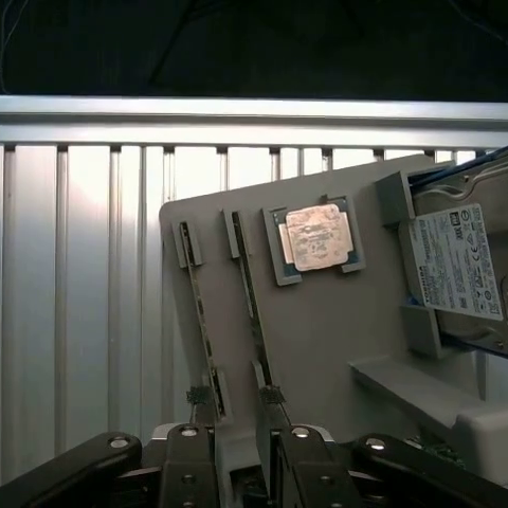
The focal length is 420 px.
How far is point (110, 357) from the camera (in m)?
0.308
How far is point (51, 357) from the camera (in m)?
0.306
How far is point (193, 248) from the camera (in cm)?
28.2
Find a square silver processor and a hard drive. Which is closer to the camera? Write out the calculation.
Square silver processor: pixel (316, 236), depth ≈ 29.2 cm
Hard drive: pixel (483, 265), depth ≈ 21.7 cm
Compare the depths: 21.7 < 29.2
Closer: hard drive
